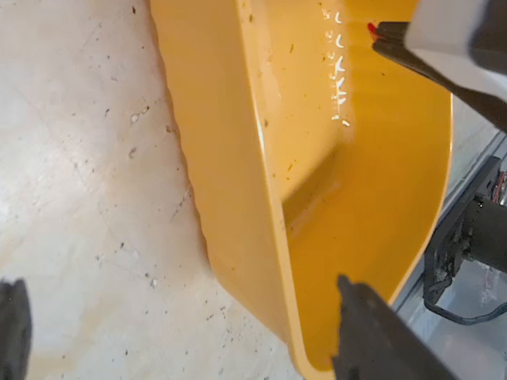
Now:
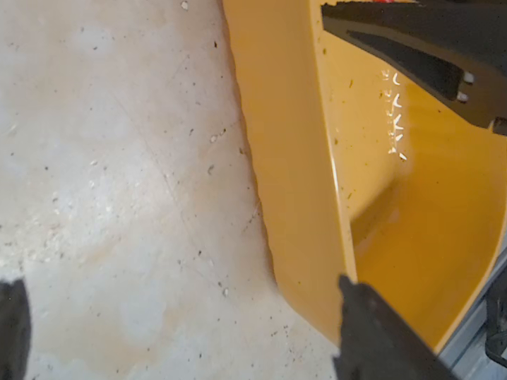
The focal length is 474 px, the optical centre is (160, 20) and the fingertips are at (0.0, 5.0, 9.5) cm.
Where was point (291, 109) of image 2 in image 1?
[217, 85]
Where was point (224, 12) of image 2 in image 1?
out of view
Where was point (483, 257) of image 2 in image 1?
[425, 221]
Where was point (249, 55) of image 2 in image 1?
[171, 27]
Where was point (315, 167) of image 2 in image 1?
[243, 154]
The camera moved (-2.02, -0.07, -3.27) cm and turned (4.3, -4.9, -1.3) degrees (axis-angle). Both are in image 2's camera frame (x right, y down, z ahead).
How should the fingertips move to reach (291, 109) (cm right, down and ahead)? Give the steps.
In image 1: (217, 85)
Lens distortion: small
Without the rotation = (217, 85) rotated by (-4.3, 4.9, 1.3) degrees = (258, 125)
Disparity in x = 258 - 291 = -33 px
Pixels from centre = 258 - 160 = 98 px
Depth = (focal length · move right - pixels from centre · move ahead) / disparity = (474 · (-2.02) - 98 · (-3.27)) / (-33) = (-957.48 - (-320.46)) / (-33) = -637.02 / (-33) = 19.3 cm
Right of the camera ≈ 5.3 cm
Down from the camera ≈ 3.4 cm
From the fingertips = (right, down, depth) - fingertips = (5.3, 3.4, 19.3) - (0.0, 5.0, 9.5) = (5.3, -1.6, 9.8) cm
Between the fingers? no
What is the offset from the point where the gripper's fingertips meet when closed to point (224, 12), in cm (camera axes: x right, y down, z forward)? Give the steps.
In image 1: out of view, so can't triangulate
Depth ≈ 21.7 cm
Right of the camera = (x - centre x) · depth / focal length = (224 - 160) · 21.7 / 474 = 2.9 cm
Down from the camera = (y - centre y) · depth / focal length = (12 - 20) · 21.7 / 474 = -0.4 cm
From the fingertips = (right, down, depth) - fingertips = (2.9, -0.4, 21.7) - (0.0, 5.0, 9.5) = (2.9, -5.4, 12.2) cm
Between the fingers? no
